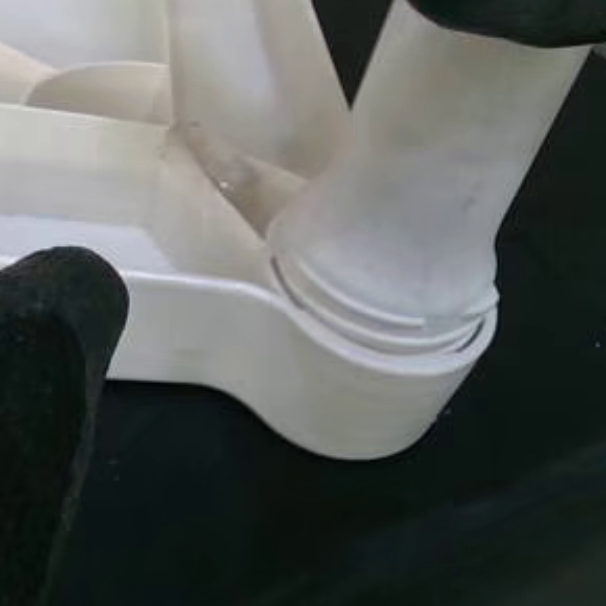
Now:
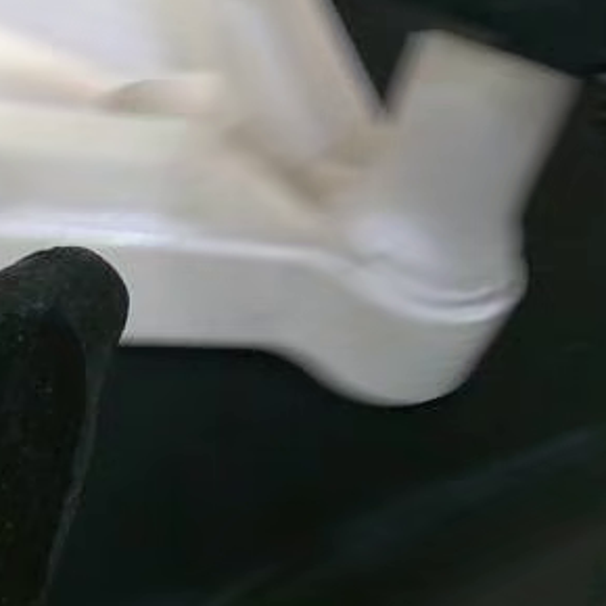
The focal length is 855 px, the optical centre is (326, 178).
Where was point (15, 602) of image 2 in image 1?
on the gripper
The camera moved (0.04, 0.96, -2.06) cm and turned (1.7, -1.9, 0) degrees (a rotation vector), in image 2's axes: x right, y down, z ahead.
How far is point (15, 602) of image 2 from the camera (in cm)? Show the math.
Same point in image 1: it moves with the camera, so can't triangulate
Depth: about 6.6 cm
